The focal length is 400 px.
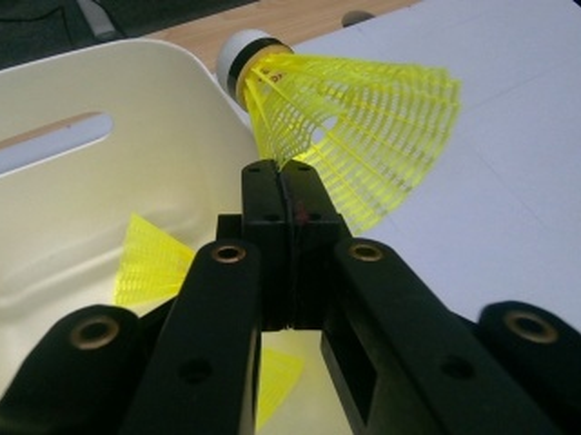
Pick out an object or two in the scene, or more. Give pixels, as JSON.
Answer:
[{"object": "yellow shuttlecock", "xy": [354, 136]}]

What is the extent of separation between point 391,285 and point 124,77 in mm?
187

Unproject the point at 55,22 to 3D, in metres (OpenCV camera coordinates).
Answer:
(-0.789, -0.656, 1.248)

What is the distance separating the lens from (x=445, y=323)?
0.06 meters

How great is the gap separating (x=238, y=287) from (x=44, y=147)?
32.6 cm

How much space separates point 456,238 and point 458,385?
0.32 metres

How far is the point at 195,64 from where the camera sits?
18.9cm

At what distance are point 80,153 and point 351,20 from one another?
0.37 m

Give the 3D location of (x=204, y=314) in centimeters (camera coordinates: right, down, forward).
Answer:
(-1.4, 1.5, 6.2)

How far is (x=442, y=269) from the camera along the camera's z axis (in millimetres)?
329

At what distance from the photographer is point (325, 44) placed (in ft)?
1.40

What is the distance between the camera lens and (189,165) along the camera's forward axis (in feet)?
0.88

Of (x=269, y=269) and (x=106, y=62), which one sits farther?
(x=106, y=62)

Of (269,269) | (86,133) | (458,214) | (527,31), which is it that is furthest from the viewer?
(527,31)

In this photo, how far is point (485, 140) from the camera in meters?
0.40

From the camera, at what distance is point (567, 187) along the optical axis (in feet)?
1.27

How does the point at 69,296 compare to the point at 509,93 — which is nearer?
the point at 69,296

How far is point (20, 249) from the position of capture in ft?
0.84
